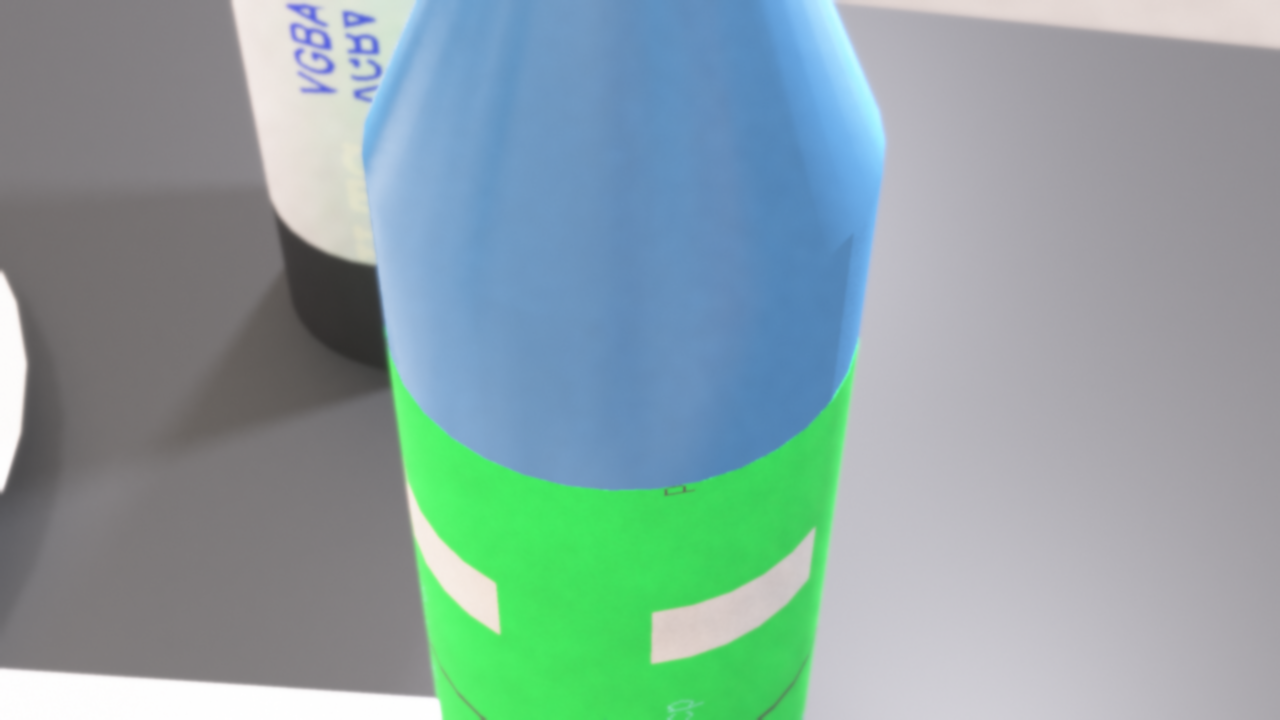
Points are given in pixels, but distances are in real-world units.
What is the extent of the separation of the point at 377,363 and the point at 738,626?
205 millimetres

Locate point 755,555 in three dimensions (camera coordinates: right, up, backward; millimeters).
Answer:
(18, -31, -287)

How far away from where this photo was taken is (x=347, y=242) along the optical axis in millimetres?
449

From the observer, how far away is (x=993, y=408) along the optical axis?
47.5 centimetres

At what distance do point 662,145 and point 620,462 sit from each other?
0.173 ft

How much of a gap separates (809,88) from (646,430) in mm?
53

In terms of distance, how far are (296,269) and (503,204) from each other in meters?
0.250

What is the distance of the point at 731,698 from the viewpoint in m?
0.317

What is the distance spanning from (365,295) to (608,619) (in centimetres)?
19.4

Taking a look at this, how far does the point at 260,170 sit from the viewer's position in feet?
1.754

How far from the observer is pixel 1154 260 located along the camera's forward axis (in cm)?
51.2

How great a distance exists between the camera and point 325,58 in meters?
0.405

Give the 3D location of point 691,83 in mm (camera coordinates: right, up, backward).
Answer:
(6, 35, -225)

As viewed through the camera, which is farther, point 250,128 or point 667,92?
point 250,128

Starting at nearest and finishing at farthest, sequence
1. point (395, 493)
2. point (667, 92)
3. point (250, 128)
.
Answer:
point (667, 92) → point (395, 493) → point (250, 128)

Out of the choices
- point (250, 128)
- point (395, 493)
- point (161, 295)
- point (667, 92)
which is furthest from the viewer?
point (250, 128)

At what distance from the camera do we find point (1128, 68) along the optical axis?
1.871ft

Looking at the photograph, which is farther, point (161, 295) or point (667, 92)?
point (161, 295)

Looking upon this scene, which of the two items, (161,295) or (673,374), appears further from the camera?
(161,295)

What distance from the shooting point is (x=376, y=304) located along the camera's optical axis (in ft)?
1.520

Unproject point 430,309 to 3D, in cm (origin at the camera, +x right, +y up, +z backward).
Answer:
(-2.9, 0.7, -25.2)

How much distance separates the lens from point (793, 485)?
281 millimetres

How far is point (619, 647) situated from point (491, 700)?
0.125ft
